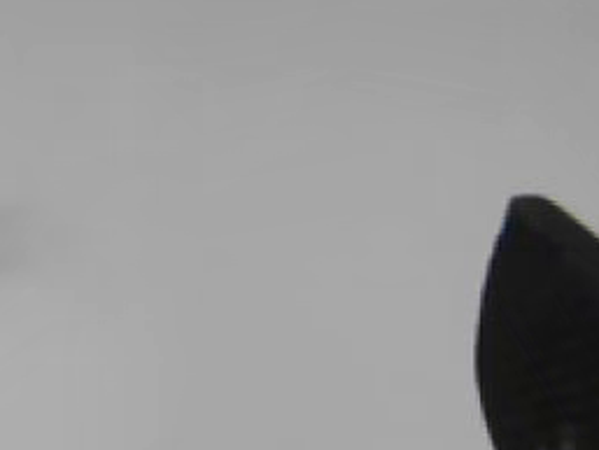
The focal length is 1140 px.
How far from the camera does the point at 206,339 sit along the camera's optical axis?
0.35 metres

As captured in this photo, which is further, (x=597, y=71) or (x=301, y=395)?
(x=597, y=71)

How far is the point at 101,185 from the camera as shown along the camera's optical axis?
38.0 cm

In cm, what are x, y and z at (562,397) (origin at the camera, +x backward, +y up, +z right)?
(-10.8, -1.5, 2.3)

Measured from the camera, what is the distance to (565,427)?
108mm

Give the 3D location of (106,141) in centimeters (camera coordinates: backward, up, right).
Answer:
(-38.9, 2.8, -6.6)

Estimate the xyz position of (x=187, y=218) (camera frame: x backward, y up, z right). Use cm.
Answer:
(-37.6, 0.2, -3.7)

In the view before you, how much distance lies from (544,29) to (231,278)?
6.02 inches

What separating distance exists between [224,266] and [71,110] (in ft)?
0.27

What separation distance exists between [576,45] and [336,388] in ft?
0.53

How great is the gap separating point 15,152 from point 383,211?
0.13 m

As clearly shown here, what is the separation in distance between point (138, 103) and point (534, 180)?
13.7 cm

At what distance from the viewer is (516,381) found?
0.12 m

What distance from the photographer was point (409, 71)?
1.345 ft

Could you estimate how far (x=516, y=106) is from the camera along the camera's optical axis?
404mm

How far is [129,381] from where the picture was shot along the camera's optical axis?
0.35 meters

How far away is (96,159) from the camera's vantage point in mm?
385

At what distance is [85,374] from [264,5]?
156 mm

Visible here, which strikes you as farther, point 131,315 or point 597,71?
point 597,71

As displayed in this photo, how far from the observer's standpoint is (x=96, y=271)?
36.4 cm
